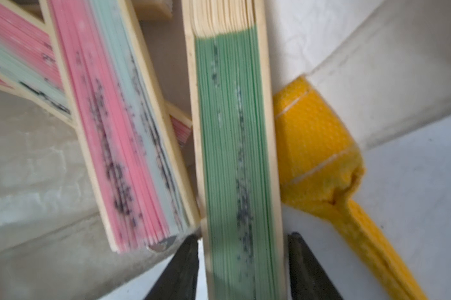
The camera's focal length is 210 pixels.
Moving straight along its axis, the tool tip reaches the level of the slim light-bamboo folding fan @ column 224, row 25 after 0.9in.
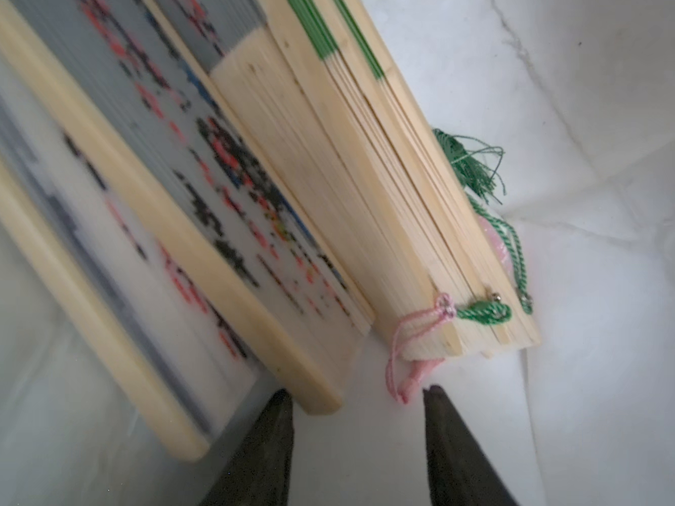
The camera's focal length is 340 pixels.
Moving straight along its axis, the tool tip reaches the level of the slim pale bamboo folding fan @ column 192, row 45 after 1.3in.
